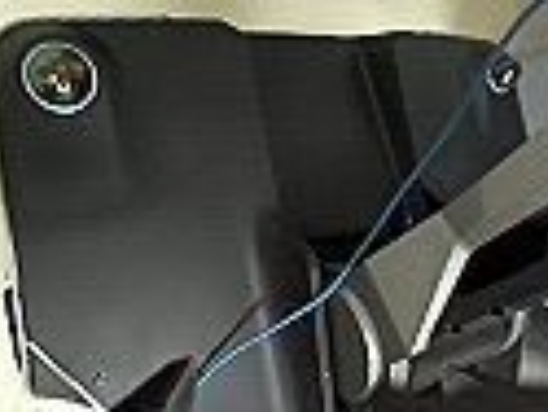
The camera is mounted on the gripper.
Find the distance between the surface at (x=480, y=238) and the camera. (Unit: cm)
Its depth is about 25.7cm.

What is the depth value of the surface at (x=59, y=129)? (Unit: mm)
I'd estimate 301mm.

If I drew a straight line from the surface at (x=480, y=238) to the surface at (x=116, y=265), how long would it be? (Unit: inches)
Straight line: 10.3in.

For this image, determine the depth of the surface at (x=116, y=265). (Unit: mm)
Around 309mm.

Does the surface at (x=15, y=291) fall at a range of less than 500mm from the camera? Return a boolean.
True

